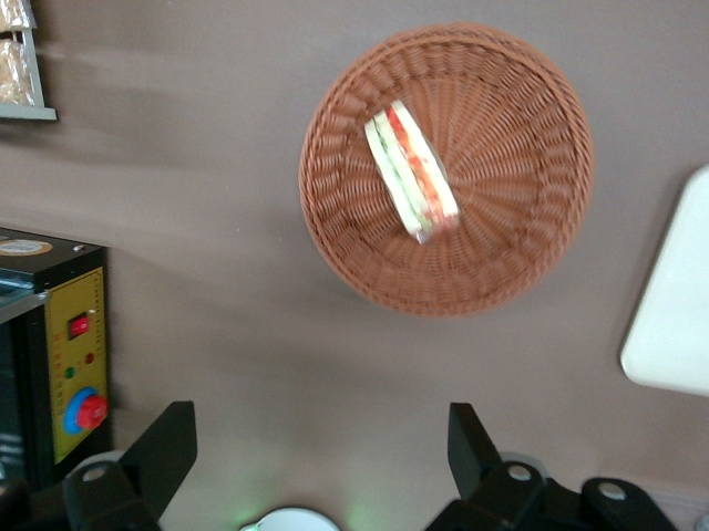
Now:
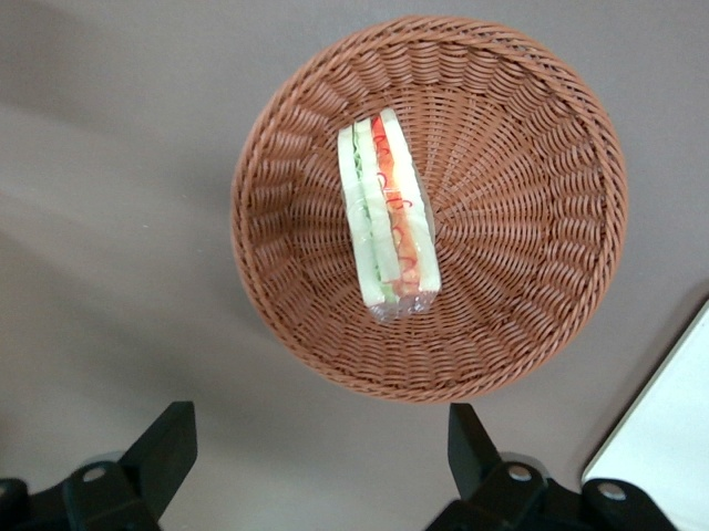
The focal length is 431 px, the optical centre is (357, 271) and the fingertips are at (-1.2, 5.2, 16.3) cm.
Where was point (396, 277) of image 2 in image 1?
[426, 209]
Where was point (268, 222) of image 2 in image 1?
[328, 203]
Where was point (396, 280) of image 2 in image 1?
[426, 212]
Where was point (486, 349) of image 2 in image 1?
[512, 264]
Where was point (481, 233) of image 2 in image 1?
[486, 176]
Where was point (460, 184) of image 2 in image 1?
[461, 142]
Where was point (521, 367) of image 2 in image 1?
[540, 271]
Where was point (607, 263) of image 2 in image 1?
[585, 173]
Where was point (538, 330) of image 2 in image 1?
[547, 240]
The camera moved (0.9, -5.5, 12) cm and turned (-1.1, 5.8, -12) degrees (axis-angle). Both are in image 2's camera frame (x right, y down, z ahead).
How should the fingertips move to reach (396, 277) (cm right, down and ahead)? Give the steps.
Match in image 1: (426, 209)
Lens distortion: small
Without the rotation = (426, 209) rotated by (1.1, -5.8, 12) degrees = (394, 212)
Disparity in y = 212 - 277 = -65 px
Pixels from centre = 212 - 271 = -59 px
Depth = (focal length · move down - pixels from centre · move ahead) / disparity = (431 · (-5.5) - (-59) · 12) / (-65) = (-2370.5 - (-708)) / (-65) = -1662.5 / (-65) = 25.6 cm
Right of the camera = (x - centre x) · depth / focal length = (396 - 357) · 25.6 / 431 = 2.3 cm
Down from the camera = (y - centre y) · depth / focal length = (277 - 271) · 25.6 / 431 = 0.4 cm
Offset = (right, down, depth) - fingertips = (2.3, 0.4, 25.6) - (-1.2, 5.2, 16.3) = (3.5, -4.8, 9.3) cm
Between the fingers? no
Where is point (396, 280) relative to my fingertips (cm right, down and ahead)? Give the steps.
Match in image 1: (426, 212)
Lens distortion: small
Without the rotation = (426, 212) rotated by (1.1, -5.8, 12) degrees = (394, 215)
Disparity in y = 215 - 280 = -65 px
Pixels from centre = 215 - 271 = -56 px
Depth = (focal length · move down - pixels from centre · move ahead) / disparity = (431 · (-5.5) - (-56) · 12) / (-65) = (-2370.5 - (-672)) / (-65) = -1698.5 / (-65) = 26.1 cm
Right of the camera = (x - centre x) · depth / focal length = (396 - 357) · 26.1 / 431 = 2.4 cm
Down from the camera = (y - centre y) · depth / focal length = (280 - 271) · 26.1 / 431 = 0.5 cm
Offset = (right, down, depth) - fingertips = (2.4, 0.5, 26.1) - (-1.2, 5.2, 16.3) = (3.6, -4.7, 9.8) cm
Between the fingers? no
